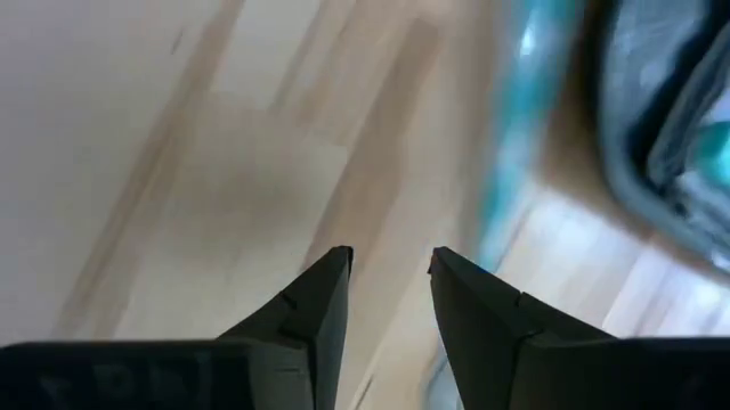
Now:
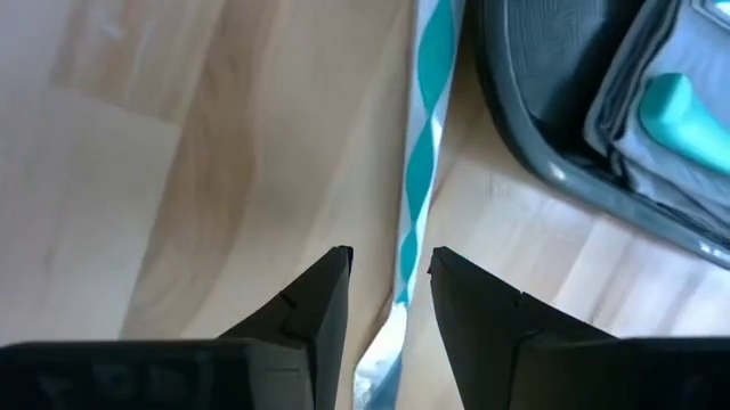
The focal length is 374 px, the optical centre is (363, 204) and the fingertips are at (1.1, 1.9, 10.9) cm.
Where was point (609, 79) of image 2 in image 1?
[670, 124]
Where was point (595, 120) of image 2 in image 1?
[656, 158]
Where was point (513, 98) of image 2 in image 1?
[607, 133]
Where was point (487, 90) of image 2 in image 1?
[588, 127]
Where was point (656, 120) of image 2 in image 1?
[712, 160]
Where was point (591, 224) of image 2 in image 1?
[640, 252]
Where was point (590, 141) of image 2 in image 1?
[651, 176]
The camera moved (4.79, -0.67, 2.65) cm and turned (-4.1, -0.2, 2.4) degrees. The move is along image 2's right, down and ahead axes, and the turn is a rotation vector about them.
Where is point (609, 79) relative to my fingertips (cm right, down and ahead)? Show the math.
Match in image 1: (670, 124)
Lens distortion: small
With the camera's turn undone = (670, 124) rotated by (4.1, 0.2, -2.4) degrees = (674, 82)
Parallax in x = 674 - 609 = 65 px
Pixels from centre = 674 - 363 = 311 px
Depth = (focal length × move right - pixels from centre × move ahead) / parallax = (374 × 4.79 - 311 × 2.65) / 65 = (1791.46 - 824.15) / 65 = 967.31 / 65 = 14.9 cm
Right of the camera ≈ 9.9 cm
Down from the camera ≈ -5.1 cm
From the fingertips = (right, down, depth) - fingertips = (9.9, -5.1, 14.9) - (1.1, 1.9, 10.9) = (8.8, -7.0, 4.0) cm
Would the fingertips close on that exact spot? no
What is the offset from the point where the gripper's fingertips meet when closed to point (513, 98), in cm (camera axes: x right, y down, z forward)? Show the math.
Match in image 1: (607, 133)
Lens distortion: small
With the camera's turn undone = (607, 133) rotated by (4.1, 0.2, -2.4) degrees = (609, 94)
Parallax in x = 609 - 513 = 96 px
Pixels from centre = 609 - 363 = 246 px
Depth = (focal length × move right - pixels from centre × move ahead) / parallax = (374 × 4.79 - 246 × 2.65) / 96 = (1791.46 - 651.9) / 96 = 1139.56 / 96 = 11.9 cm
Right of the camera = (x - centre x) × depth / focal length = (513 - 363) × 11.9 / 374 = 4.8 cm
Down from the camera = (y - centre y) × depth / focal length = (98 - 204) × 11.9 / 374 = -3.4 cm
From the fingertips = (right, down, depth) - fingertips = (4.8, -3.4, 11.9) - (1.1, 1.9, 10.9) = (3.7, -5.3, 1.0) cm
Would the fingertips close on that exact spot? no
